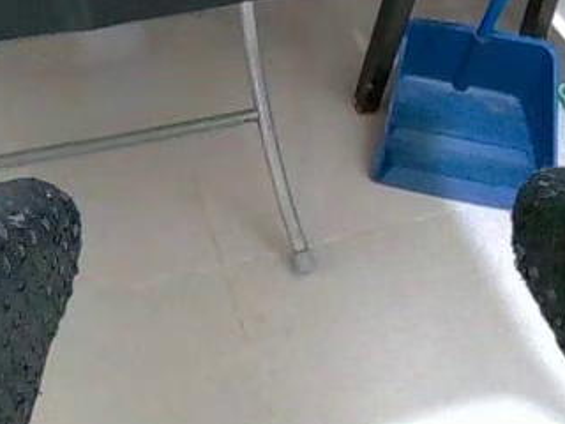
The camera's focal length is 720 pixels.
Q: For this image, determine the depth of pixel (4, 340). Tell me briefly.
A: The scene depth at pixel (4, 340) is 74 millimetres.
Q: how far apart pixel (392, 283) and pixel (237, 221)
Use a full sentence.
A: The real-world distance between pixel (392, 283) and pixel (237, 221) is approximately 211 millimetres.
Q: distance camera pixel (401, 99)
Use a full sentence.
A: Relative to the camera, pixel (401, 99) sits at a depth of 1012 millimetres.
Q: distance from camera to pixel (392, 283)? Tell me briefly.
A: Pixel (392, 283) appears at a camera distance of 935 millimetres.
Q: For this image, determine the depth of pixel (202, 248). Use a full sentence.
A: Seen from the camera, pixel (202, 248) lies at a depth of 933 millimetres.
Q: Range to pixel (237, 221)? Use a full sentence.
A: From the viewpoint of this photo, pixel (237, 221) is 954 millimetres away.
